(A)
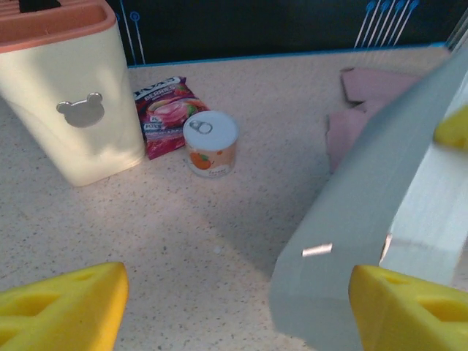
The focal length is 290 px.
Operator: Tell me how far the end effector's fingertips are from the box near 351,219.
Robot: 9.6 centimetres in a straight line.
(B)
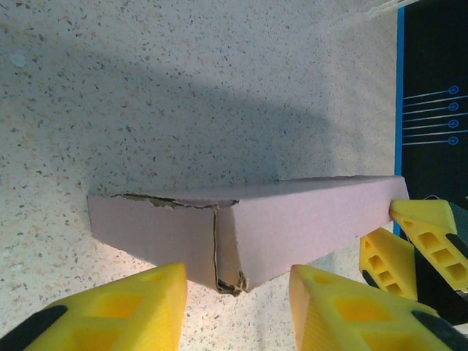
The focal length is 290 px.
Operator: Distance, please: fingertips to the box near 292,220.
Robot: Something like 3.8 centimetres.
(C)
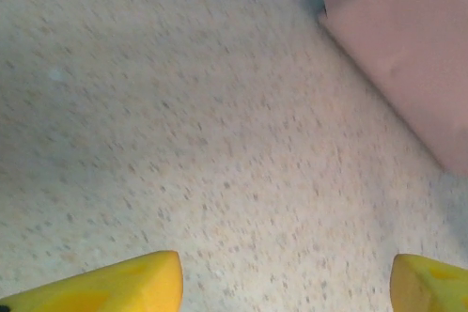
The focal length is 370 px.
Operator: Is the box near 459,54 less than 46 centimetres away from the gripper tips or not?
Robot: yes
